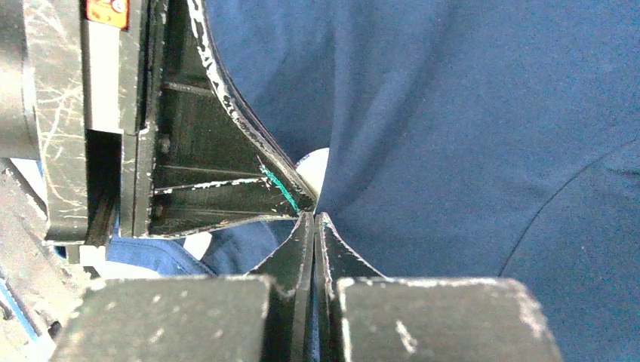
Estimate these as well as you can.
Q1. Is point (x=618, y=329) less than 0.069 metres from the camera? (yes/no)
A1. no

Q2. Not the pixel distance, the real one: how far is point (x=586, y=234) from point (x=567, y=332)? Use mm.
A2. about 44 millimetres

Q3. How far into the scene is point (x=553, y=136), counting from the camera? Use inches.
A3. about 6.0 inches

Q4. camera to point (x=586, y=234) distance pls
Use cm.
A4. about 14.5 centimetres

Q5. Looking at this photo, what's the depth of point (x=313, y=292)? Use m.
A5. about 0.068 metres

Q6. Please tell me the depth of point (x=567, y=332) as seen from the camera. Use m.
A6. about 0.140 metres

